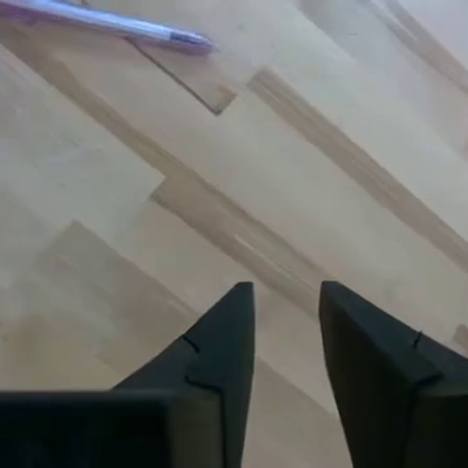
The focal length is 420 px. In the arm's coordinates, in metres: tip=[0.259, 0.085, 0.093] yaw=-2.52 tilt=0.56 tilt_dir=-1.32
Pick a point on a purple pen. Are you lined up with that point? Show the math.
Purple pen: at (109, 21)
Going straight down, the gripper lands at: (230, 304)
Gap right in the picture ≈ -0.067 m
Gap up in the picture ≈ 0.144 m
Picture right, in the arm's axes = (cos(yaw), sin(yaw)) = (cos(-2.52), sin(-2.52)) = (-0.813, -0.582)
Picture up, in the arm's axes = (-sin(yaw), cos(yaw)) = (0.582, -0.813)
Move = gap right × picture right + gap up × picture up = -0.067 × (-0.813, -0.582) + 0.144 × (0.582, -0.813) = (0.138, -0.078) m
Goal = tip + move = (0.259, 0.085) + (0.138, -0.078) = (0.397, 0.007) m
Length of the move = √(0.138² + (-0.078)²) = 0.159 m
Lined up (within 0.02 m)? 0.159 ≥ 0.02, so no
